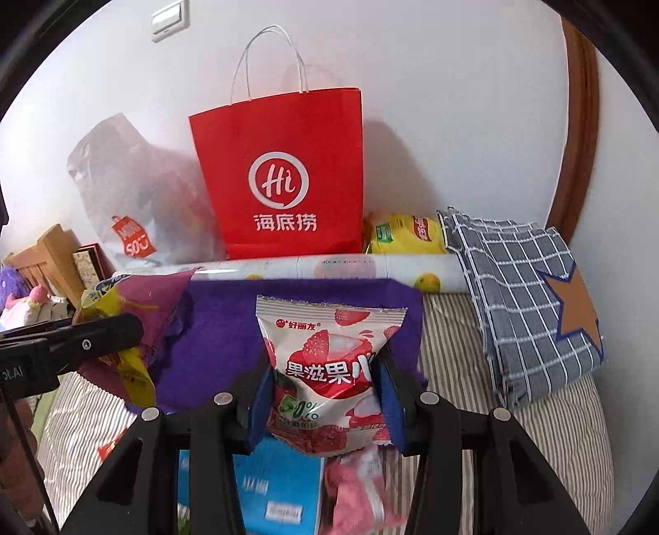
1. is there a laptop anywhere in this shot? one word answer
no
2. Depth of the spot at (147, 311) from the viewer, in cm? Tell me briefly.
The spot at (147, 311) sits about 11.7cm away.
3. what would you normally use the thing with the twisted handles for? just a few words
carrying shopping or takeaway
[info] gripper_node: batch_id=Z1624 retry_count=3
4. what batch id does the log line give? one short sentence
the batch id is Z1624.
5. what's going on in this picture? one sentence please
a black gripper is in front of a snack packet on a striped surface, with shopping bags, folded fabric and other packets around it.
